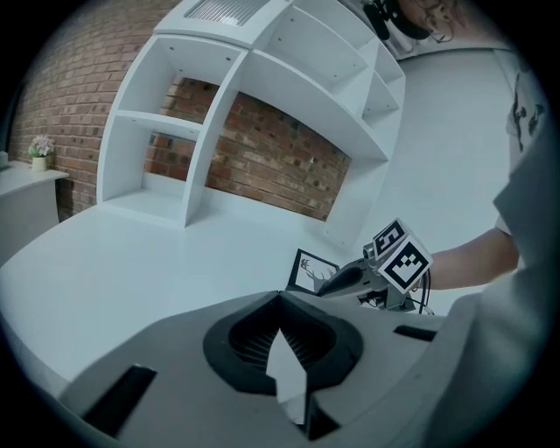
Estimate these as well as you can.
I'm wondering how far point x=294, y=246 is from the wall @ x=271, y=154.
Somewhere around 46.2cm.
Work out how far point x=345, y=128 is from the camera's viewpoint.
I'd estimate 43.8cm.
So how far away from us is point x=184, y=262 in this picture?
About 20.7cm.
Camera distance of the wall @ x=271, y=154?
About 61.7cm from the camera.
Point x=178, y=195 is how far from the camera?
45.5cm.
